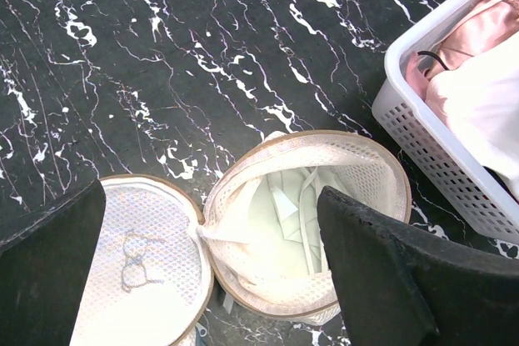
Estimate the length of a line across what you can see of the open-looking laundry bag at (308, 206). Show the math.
Actual size ≈ 16.7 cm
Edge pixels: (237, 301), (362, 136)
Size in pixels = √((362 - 237)² + (301 - 136)²) = 207 px
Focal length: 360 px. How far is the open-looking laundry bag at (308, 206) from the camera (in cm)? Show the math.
Distance = focal length × actual size / size in pixels = 360 × 16.7 / 207 = 29.0 cm
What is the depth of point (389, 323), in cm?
8.7
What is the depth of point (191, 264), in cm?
34.0
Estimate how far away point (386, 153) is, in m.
0.261
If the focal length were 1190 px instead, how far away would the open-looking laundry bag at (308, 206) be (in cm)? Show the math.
Distance = focal length × actual size / size in pixels = 1190 × 16.7 / 207 = 96.0 cm
